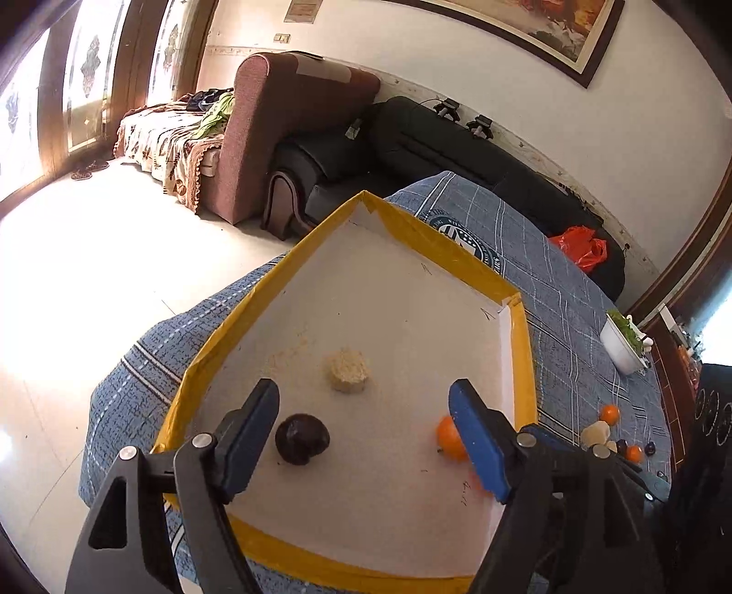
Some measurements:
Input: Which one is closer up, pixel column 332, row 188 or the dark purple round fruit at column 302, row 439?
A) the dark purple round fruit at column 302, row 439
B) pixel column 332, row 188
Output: A) the dark purple round fruit at column 302, row 439
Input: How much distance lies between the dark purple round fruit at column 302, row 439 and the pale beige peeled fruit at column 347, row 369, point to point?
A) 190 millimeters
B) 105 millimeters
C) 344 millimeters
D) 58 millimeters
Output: D) 58 millimeters
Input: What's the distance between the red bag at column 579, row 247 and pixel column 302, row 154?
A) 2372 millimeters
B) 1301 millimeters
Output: B) 1301 millimeters
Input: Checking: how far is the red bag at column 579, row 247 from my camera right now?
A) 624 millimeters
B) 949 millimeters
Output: B) 949 millimeters
